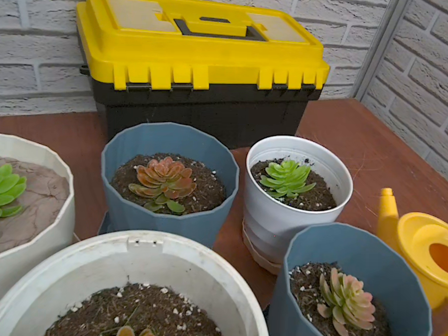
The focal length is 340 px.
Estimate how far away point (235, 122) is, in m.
0.56
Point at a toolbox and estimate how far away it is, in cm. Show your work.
Location: (224, 69)
Edges: (86, 61), (325, 80)
Apparent size = sqrt((325 - 86)^2 + (80 - 61)^2) = 240 px
Actual size ≈ 34.3 cm
Depth = focal length * actual size / apparent size = 340 * 34.3 / 240 = 48.6 cm
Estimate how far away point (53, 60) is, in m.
0.54
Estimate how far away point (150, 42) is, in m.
0.42
